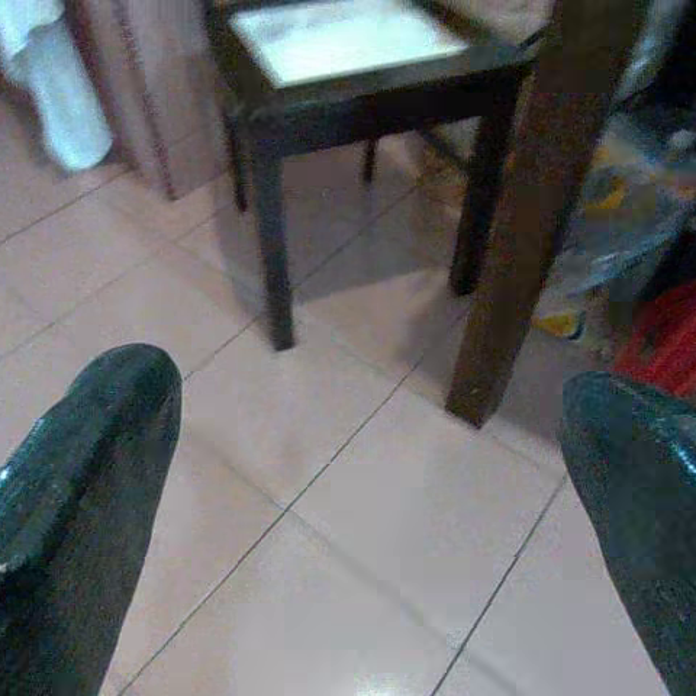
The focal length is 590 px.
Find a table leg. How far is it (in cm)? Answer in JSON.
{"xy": [577, 76], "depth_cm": 47.5}
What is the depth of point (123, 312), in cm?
102.1
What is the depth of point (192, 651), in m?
0.703
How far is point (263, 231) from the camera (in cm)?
79.1
